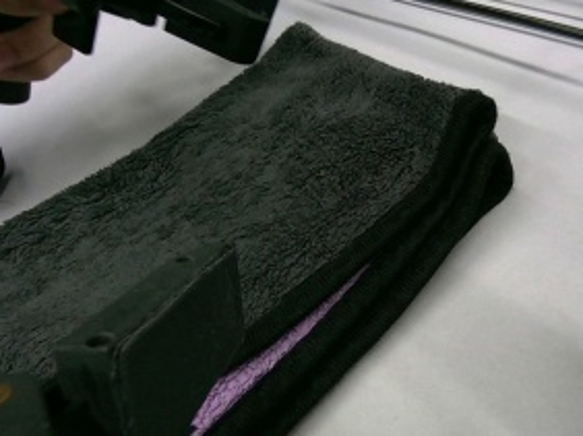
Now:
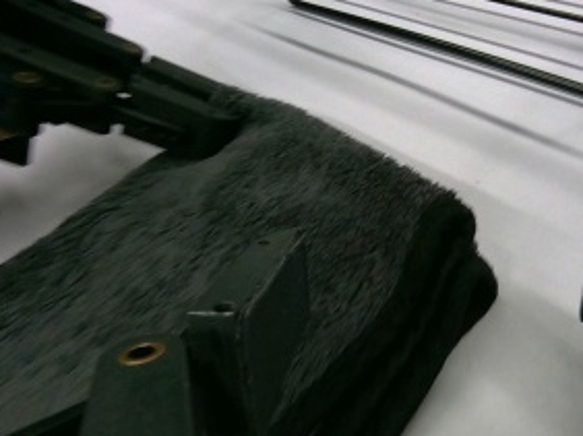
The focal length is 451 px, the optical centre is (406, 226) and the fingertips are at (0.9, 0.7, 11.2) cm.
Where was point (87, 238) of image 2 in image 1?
[176, 148]
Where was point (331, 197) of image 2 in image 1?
[379, 111]
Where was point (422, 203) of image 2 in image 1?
[455, 98]
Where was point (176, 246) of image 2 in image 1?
[251, 149]
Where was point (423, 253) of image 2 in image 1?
[454, 140]
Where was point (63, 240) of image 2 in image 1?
[155, 150]
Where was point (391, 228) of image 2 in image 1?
[428, 126]
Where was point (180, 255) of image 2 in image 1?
[255, 154]
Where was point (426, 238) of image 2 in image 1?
[458, 123]
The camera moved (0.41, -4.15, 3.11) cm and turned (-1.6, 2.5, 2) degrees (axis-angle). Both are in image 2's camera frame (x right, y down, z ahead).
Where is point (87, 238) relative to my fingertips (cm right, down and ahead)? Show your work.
Same point in image 1: (176, 148)
Lens distortion: small
Without the rotation = (176, 148) rotated by (1.6, -2.5, -2) degrees = (146, 142)
Shift in y = 142 - 238 = -96 px
Pixels from centre = 142 - 226 = -84 px
Depth = (focal length · move down - pixels from centre · move ahead) / shift = (451 · (-4.15) - (-84) · 3.11) / (-96) = (-1871.65 - (-261.24)) / (-96) = -1610.41 / (-96) = 16.8 cm
Right of the camera = (x - centre x) · depth / focal length = (87 - 406) · 16.8 / 451 = -11.9 cm
Down from the camera = (y - centre y) · depth / focal length = (238 - 226) · 16.8 / 451 = 0.4 cm
From the fingertips = (right, down, depth) - fingertips = (-11.9, 0.4, 16.8) - (0.9, 0.7, 11.2) = (-12.8, -0.3, 5.6) cm
If I closed now, would that point be between the fingertips? no
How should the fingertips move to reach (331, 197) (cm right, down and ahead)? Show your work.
Same point in image 1: (379, 111)
Lens distortion: small
Without the rotation = (379, 111) rotated by (1.6, -2.5, -2) degrees = (355, 98)
Shift in y = 98 - 197 = -99 px
Pixels from centre = 98 - 226 = -128 px
Depth = (focal length · move down - pixels from centre · move ahead) / shift = (451 · (-4.15) - (-128) · 3.11) / (-99) = (-1871.65 - (-398.08)) / (-99) = -1473.57 / (-99) = 14.9 cm
Right of the camera = (x - centre x) · depth / focal length = (331 - 406) · 14.9 / 451 = -2.5 cm
Down from the camera = (y - centre y) · depth / focal length = (197 - 226) · 14.9 / 451 = -1.0 cm
From the fingertips = (right, down, depth) - fingertips = (-2.5, -1.0, 14.9) - (0.9, 0.7, 11.2) = (-3.4, -1.7, 3.7) cm
If I closed now, would that point be between the fingertips? no
